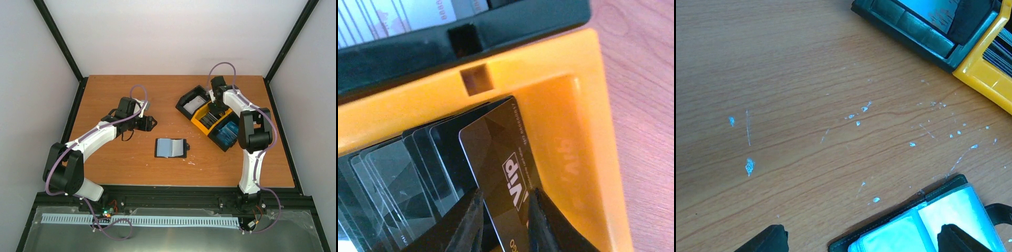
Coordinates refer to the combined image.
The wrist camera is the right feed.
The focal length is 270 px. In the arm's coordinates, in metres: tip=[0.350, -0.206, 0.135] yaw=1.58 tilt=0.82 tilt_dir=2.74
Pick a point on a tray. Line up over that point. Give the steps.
Tray: pixel (995, 82)
Going straight down, the gripper lands at: (800, 233)
Error right in the image ≈ 0.190 m
Error up in the image ≈ 0.150 m
Image right, in the arm's axes = (cos(yaw), sin(yaw)) = (cos(1.58), sin(1.58)) = (-0.009, 1.000)
Image up, in the arm's axes = (-sin(yaw), cos(yaw)) = (-1.000, -0.009)
Move = error right · image right + error up · image up = 0.190 · (-0.009, 1.000) + 0.150 · (-1.000, -0.009) = (-0.152, 0.189) m
Goal = tip + move = (0.350, -0.206) + (-0.152, 0.189) = (0.198, -0.017) m
Length of the move = √((-0.152)² + 0.189²) = 0.243 m
Already lined up (within 0.02 m)? 0.243 ≥ 0.02, so no
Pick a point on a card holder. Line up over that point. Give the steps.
Card holder: pixel (914, 248)
Going straight down, the gripper lands at: (800, 233)
Error right in the image ≈ 0.093 m
Error up in the image ≈ -0.013 m
Image right, in the arm's axes = (cos(yaw), sin(yaw)) = (cos(1.58), sin(1.58)) = (-0.009, 1.000)
Image up, in the arm's axes = (-sin(yaw), cos(yaw)) = (-1.000, -0.009)
Move = error right · image right + error up · image up = 0.093 · (-0.009, 1.000) + (-0.013) · (-1.000, -0.009) = (0.012, 0.093) m
Goal = tip + move = (0.350, -0.206) + (0.012, 0.093) = (0.362, -0.113) m
Length of the move = √(0.012² + 0.093²) = 0.094 m
Already lined up (within 0.02 m)? 0.094 ≥ 0.02, so no
